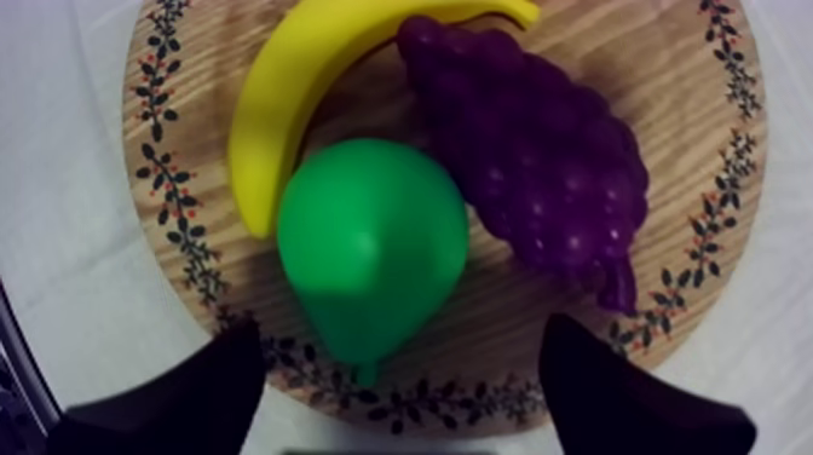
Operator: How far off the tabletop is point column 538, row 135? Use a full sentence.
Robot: Point column 538, row 135 is 4.7 cm above the tabletop.
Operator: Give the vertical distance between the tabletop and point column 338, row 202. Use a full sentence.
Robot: Relative to the tabletop, the height of point column 338, row 202 is 5.3 cm.
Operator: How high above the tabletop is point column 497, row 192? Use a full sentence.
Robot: Measured up from the tabletop, point column 497, row 192 is at 3.9 cm.
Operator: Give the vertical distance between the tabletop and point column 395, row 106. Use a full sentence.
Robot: Measured up from the tabletop, point column 395, row 106 is at 0.0 cm.
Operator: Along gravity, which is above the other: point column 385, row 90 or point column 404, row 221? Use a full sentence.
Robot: Of point column 385, row 90 and point column 404, row 221, point column 404, row 221 is higher.
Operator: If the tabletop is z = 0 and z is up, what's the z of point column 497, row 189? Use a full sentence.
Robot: Relative to the tabletop, the height of point column 497, row 189 is 4.0 cm.
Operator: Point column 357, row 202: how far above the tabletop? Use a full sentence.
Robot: Measured up from the tabletop, point column 357, row 202 is at 5.4 cm.
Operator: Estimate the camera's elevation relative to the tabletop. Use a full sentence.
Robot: The camera is 19.0 cm above the tabletop.
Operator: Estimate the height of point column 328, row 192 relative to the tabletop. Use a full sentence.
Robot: Point column 328, row 192 is 5.2 cm above the tabletop.
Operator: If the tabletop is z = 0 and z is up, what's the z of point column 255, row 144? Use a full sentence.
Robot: Measured up from the tabletop, point column 255, row 144 is at 2.8 cm.
